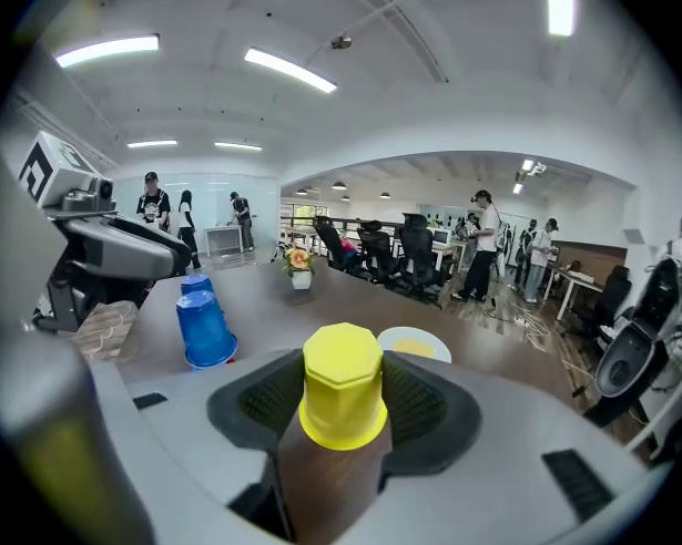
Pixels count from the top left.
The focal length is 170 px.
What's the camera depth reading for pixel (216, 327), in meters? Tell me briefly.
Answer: The camera depth at pixel (216, 327) is 0.17 meters.
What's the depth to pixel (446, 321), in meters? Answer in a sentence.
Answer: In this image, the depth of pixel (446, 321) is roughly 0.42 meters.
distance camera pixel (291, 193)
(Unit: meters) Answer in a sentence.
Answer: Relative to the camera, pixel (291, 193) sits at a depth of 5.26 meters.
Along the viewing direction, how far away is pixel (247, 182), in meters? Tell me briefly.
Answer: Measured from the camera, pixel (247, 182) is 4.19 meters away.
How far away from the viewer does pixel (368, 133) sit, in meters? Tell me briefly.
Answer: Pixel (368, 133) is at a depth of 2.49 meters.
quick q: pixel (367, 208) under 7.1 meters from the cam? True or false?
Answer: true
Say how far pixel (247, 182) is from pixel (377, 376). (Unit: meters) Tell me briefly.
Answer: The distance separating pixel (247, 182) and pixel (377, 376) is roughly 5.63 meters.
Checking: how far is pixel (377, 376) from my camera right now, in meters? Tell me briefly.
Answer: The z-distance from the camera to pixel (377, 376) is 0.09 meters.
